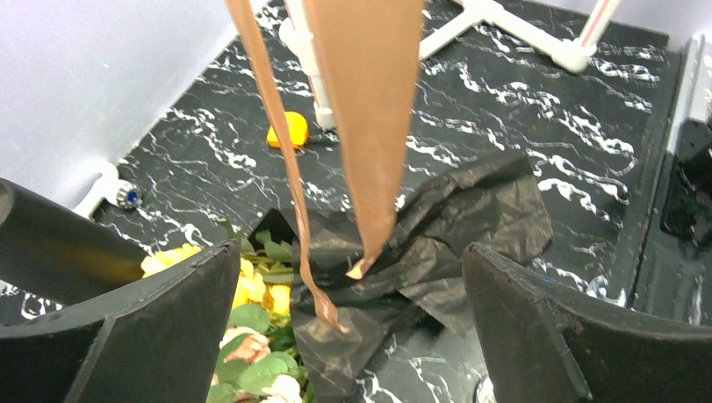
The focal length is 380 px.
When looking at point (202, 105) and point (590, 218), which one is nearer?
point (590, 218)

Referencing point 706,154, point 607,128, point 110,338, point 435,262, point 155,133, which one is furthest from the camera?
point 155,133

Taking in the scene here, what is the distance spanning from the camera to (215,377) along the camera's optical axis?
380mm

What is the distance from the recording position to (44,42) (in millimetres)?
449

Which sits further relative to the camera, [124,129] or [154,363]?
[124,129]

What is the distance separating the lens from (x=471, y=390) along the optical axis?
0.419 metres

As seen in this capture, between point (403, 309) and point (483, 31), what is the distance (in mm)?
538

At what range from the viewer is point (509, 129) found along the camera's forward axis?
57.8 cm

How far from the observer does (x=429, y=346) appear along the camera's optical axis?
1.452ft

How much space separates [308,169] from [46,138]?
344mm

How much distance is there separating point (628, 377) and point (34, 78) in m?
0.611

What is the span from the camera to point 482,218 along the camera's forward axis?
456mm

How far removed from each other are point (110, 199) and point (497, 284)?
1.884 ft

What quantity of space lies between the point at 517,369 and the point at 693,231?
0.542m

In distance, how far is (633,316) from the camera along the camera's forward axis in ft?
0.252

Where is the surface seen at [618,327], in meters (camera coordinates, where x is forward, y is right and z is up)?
(0.066, 0.046, -0.022)

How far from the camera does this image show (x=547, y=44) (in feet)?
2.053

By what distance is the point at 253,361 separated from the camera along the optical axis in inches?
15.86

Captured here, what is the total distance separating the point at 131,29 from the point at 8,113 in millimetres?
193

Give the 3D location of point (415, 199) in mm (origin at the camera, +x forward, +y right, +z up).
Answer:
(439, 69, 2)

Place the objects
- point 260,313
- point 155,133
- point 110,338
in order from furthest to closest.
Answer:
point 155,133 > point 260,313 > point 110,338

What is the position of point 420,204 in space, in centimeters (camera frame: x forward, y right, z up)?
(43.3, 7.3, -0.3)
